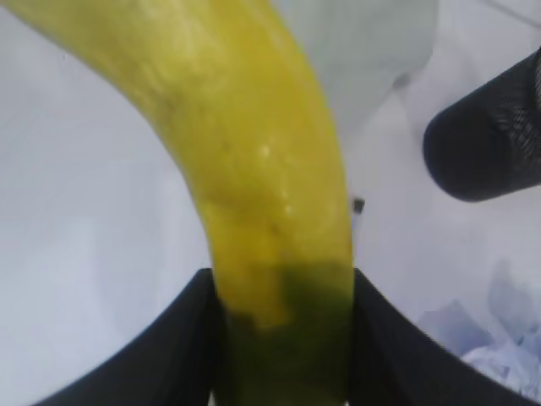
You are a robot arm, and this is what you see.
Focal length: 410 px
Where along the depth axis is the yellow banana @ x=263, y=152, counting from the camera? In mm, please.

81 millimetres

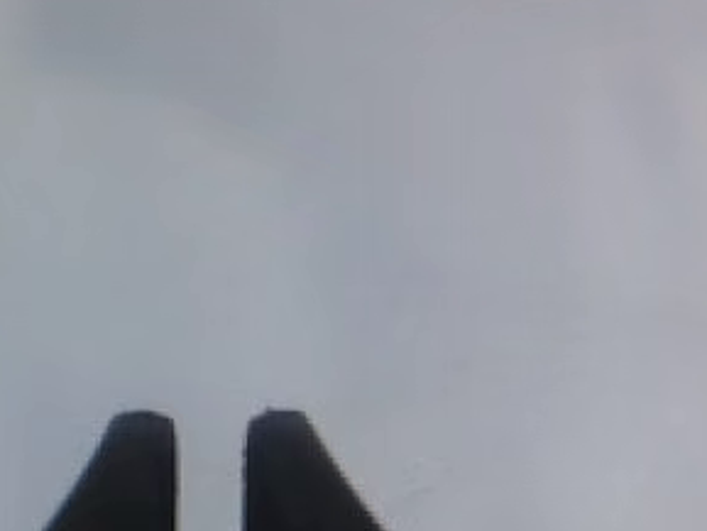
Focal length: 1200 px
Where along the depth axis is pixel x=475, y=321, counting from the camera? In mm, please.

350 millimetres

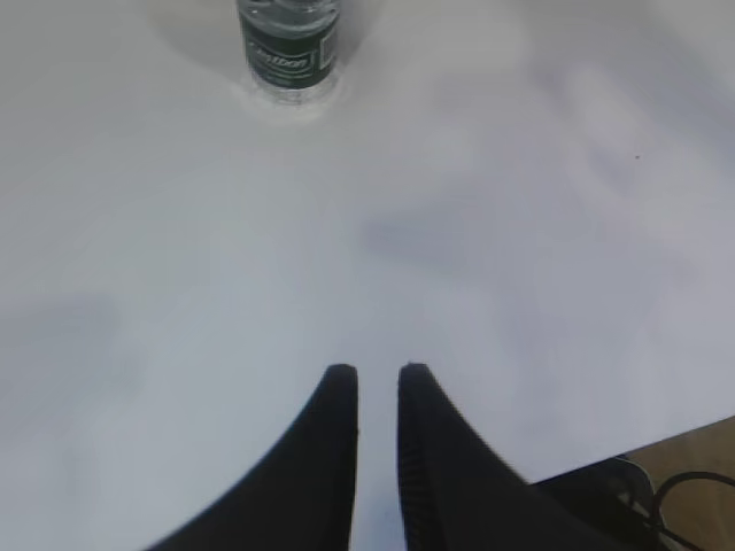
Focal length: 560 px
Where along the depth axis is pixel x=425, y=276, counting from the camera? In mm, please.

370 millimetres

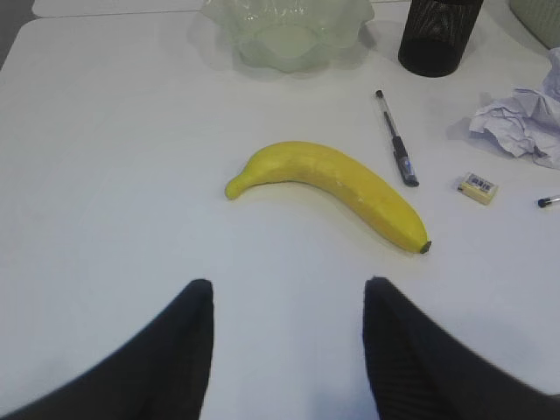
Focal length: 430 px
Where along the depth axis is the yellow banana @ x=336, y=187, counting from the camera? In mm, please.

411 millimetres

